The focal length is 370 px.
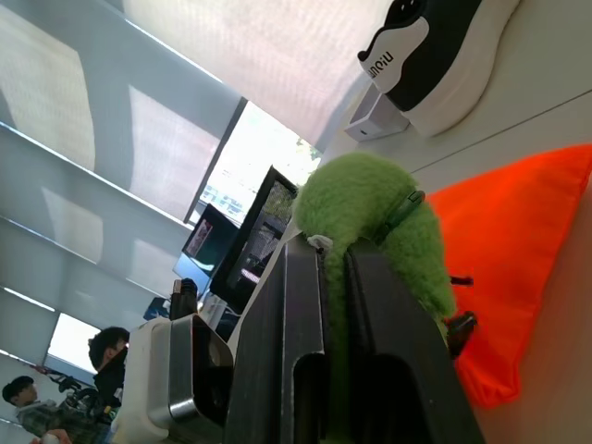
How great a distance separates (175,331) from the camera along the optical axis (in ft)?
0.481

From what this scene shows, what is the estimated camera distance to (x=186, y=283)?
200 millimetres

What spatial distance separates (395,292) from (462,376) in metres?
0.128

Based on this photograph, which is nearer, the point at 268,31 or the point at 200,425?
the point at 200,425

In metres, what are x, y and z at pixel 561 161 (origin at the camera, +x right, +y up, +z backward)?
(0.138, 0.031, -0.185)

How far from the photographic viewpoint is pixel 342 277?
0.255 ft

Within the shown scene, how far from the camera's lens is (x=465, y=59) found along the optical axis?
13.30 inches

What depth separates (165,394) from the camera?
0.125 metres

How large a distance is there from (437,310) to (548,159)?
0.145 meters

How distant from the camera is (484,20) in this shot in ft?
1.161

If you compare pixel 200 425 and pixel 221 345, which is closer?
pixel 200 425

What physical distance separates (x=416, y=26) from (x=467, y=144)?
0.117 metres

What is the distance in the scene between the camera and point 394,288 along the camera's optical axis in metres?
0.067

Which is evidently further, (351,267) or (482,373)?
(482,373)

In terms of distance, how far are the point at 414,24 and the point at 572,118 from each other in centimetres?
16.7

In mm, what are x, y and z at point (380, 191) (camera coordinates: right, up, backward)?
(25, 8, -100)

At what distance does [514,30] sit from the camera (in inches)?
13.33

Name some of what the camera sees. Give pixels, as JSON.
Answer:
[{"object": "fuzzy green ring", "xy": [365, 217]}]
